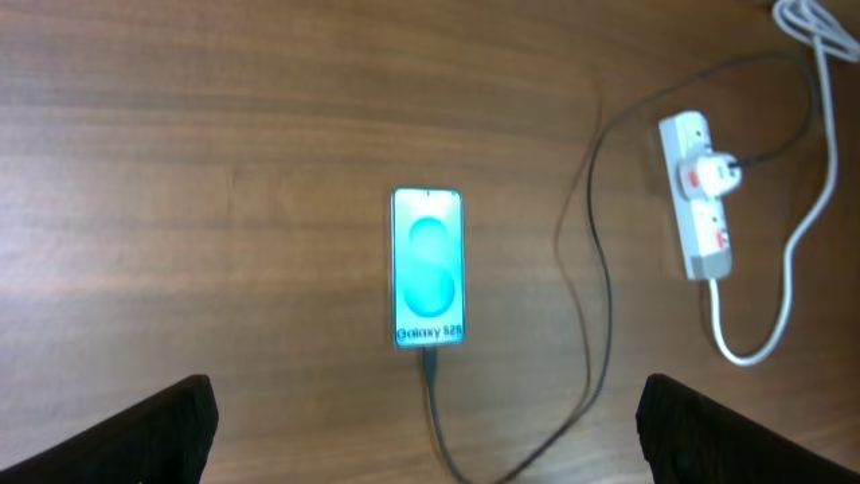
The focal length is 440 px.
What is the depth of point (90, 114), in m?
0.327
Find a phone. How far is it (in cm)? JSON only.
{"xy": [427, 257], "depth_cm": 41.0}
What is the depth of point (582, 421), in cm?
47.2
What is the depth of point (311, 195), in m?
0.383
